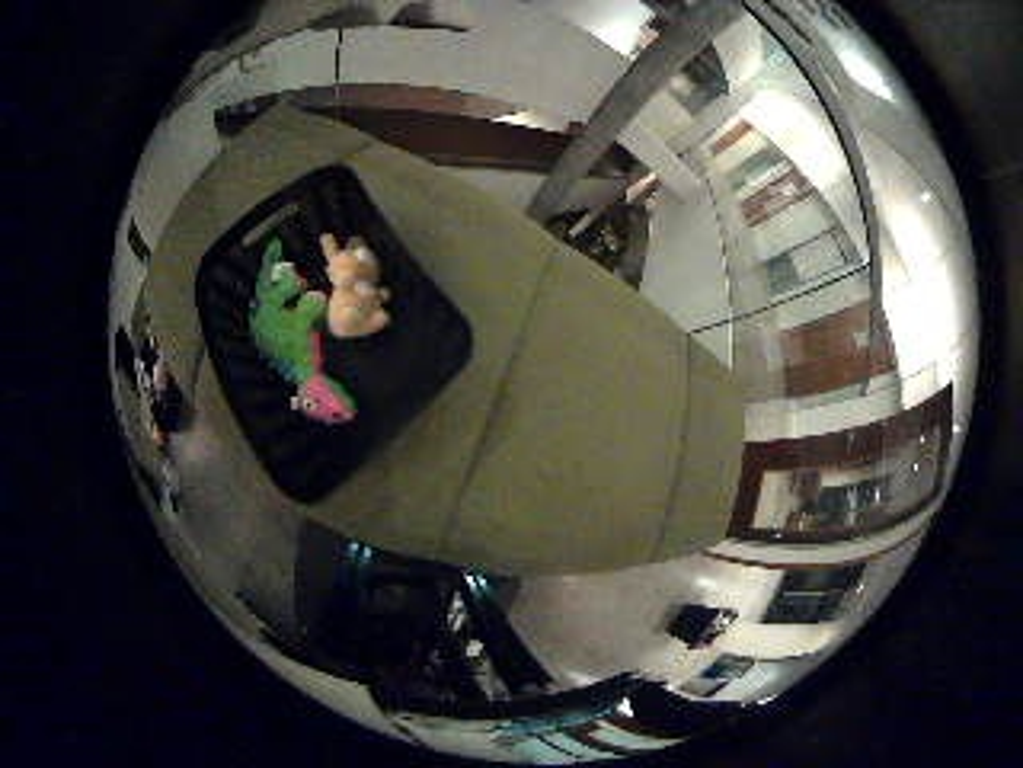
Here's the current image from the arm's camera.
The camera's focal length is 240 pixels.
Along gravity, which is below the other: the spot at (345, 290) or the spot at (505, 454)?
The spot at (505, 454).
